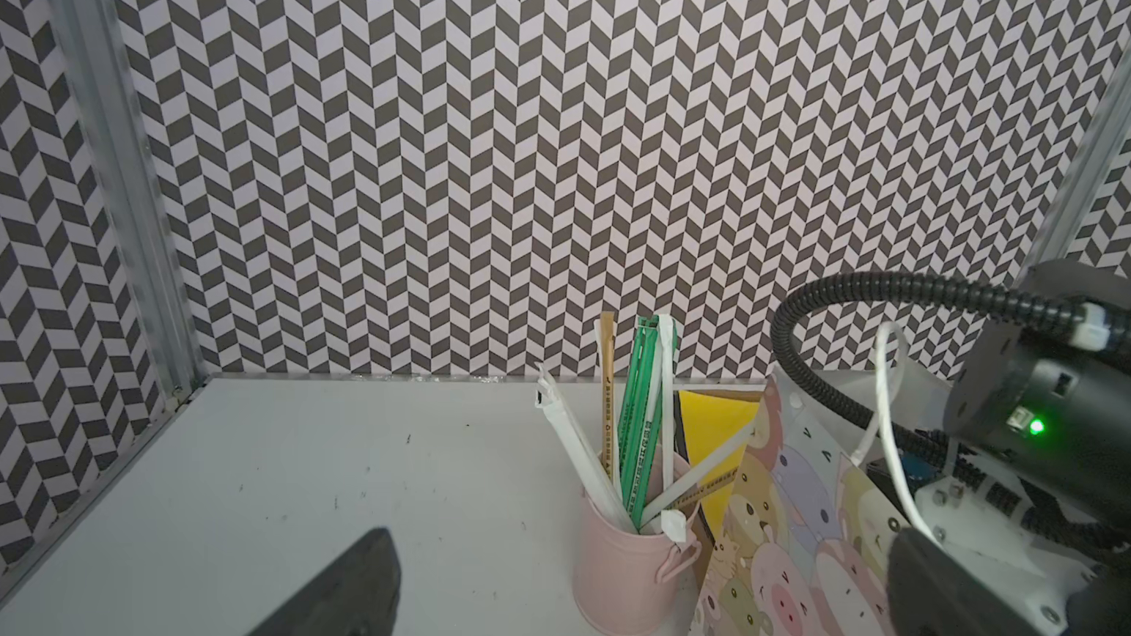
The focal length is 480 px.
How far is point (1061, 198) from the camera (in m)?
0.74
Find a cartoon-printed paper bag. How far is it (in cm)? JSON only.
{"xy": [806, 584], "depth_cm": 8.3}
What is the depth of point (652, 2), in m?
0.54
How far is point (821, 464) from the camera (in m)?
0.22
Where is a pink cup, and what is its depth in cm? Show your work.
Pixel: (630, 566)
Endpoints: (576, 564), (677, 575)
Size in pixels = √((677 − 576)² + (575 − 564)²) = 102 px
True size ≈ 8.5 cm
Depth = focal length × true size ÷ size in pixels = 480 × 8.5 ÷ 102 = 40.0 cm
